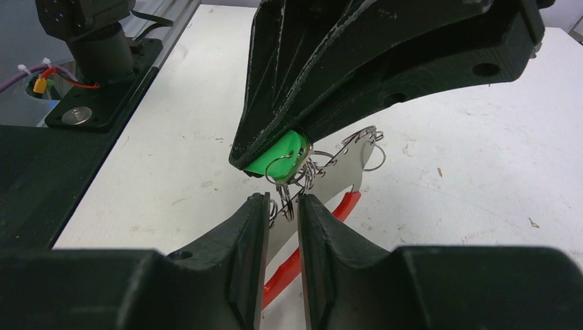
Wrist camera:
Question: What's the camera's distance to the surface at (97, 190)?
(A) 274mm (B) 143mm
Answer: A

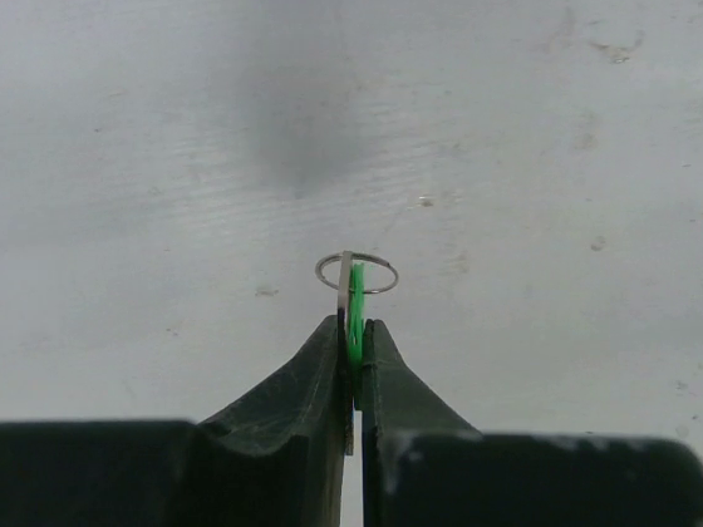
Question: What's the camera's distance to the surface at (644, 252)?
(A) 49mm (B) 104mm (C) 224mm (D) 481mm
Answer: C

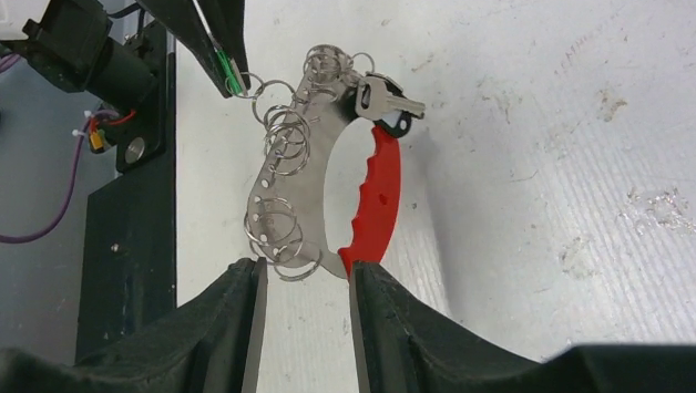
Question: What's the camera's distance to the surface at (497, 95)?
(A) 191mm (B) 326mm (C) 558mm (D) 954mm
Answer: B

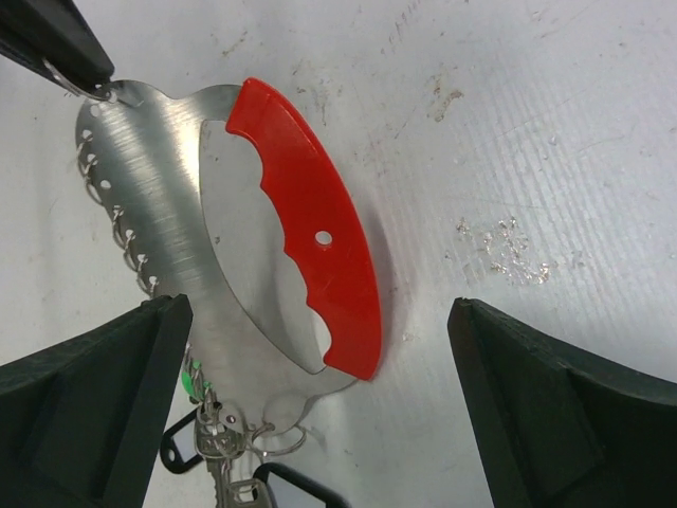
Question: What's the camera's distance to the surface at (337, 373)?
(A) 353mm (B) 184mm
Answer: B

